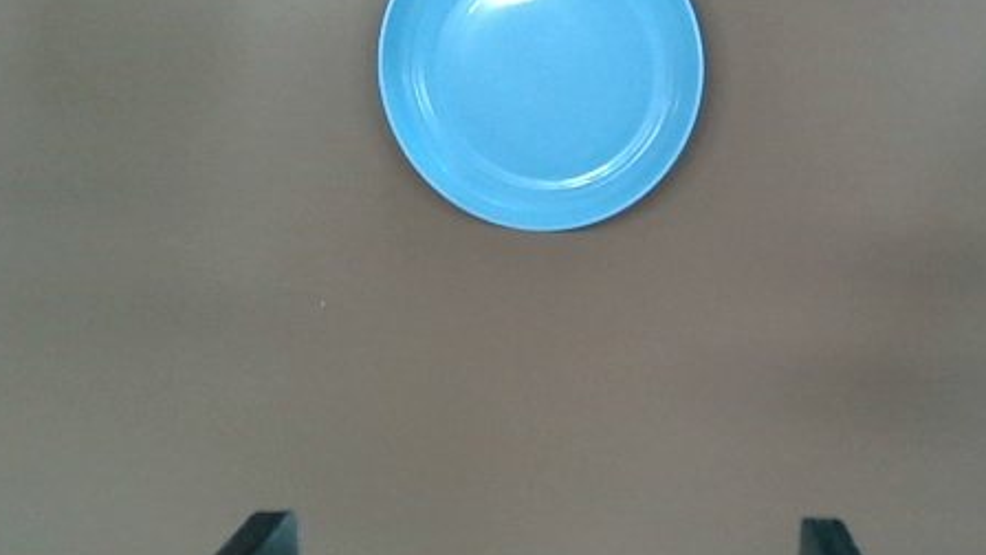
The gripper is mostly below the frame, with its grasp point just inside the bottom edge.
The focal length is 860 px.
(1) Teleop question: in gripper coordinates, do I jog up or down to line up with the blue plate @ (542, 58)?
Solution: Move the gripper up.
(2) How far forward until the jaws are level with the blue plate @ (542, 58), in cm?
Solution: Approx. 38.6 cm.
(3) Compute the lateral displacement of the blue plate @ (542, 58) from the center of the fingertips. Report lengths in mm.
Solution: It's 29 mm left.
